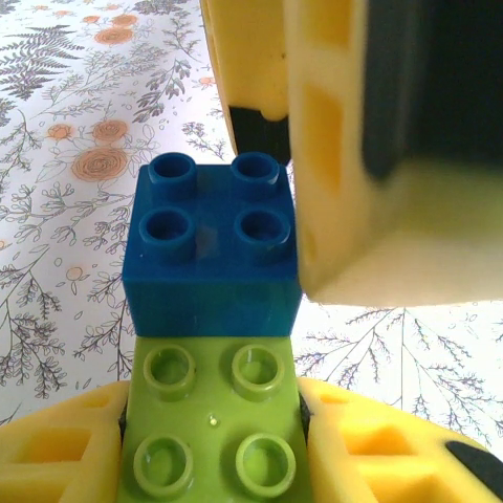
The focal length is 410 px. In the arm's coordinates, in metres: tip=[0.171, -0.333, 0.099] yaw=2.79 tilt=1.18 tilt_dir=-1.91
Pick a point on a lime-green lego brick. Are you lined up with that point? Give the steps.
Lime-green lego brick: pixel (217, 420)
Where the gripper would land if lowered vertically: (212, 401)
Gap right in the image ≈ 0.001 m
Gap up in the image ≈ -0.011 m
Image right, in the arm's axes = (cos(yaw), sin(yaw)) = (cos(2.79), sin(2.79)) = (-0.939, 0.344)
Image up, in the arm's axes = (-sin(yaw), cos(yaw)) = (-0.344, -0.939)
Move = gap right × image right + gap up × image up = 0.001 × (-0.939, 0.344) + (-0.011) × (-0.344, -0.939) = (0.003, 0.011) m
Target = tip + move = (0.171, -0.333) + (0.003, 0.011) = (0.174, -0.322) m
Length of the move = √(0.003² + 0.011²) = 0.011 m
Lined up (within 0.02 m)? 0.011 < 0.02, so yes
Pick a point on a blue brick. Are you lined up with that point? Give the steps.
Blue brick: pixel (214, 253)
Where the gripper would land if lowered vertically: (212, 401)
Gap right in the image ≈ 0.002 m
Gap up in the image ≈ 0.010 m
Image right, in the arm's axes = (cos(yaw), sin(yaw)) = (cos(2.79), sin(2.79)) = (-0.939, 0.344)
Image up, in the arm's axes = (-sin(yaw), cos(yaw)) = (-0.344, -0.939)
Move = gap right × image right + gap up × image up = 0.002 × (-0.939, 0.344) + 0.010 × (-0.344, -0.939) = (-0.005, -0.009) m
Target = tip + move = (0.171, -0.333) + (-0.005, -0.009) = (0.166, -0.342) m
Length of the move = √((-0.005)² + (-0.009)²) = 0.010 m
Lined up (within 0.02 m)? 0.010 < 0.02, so yes
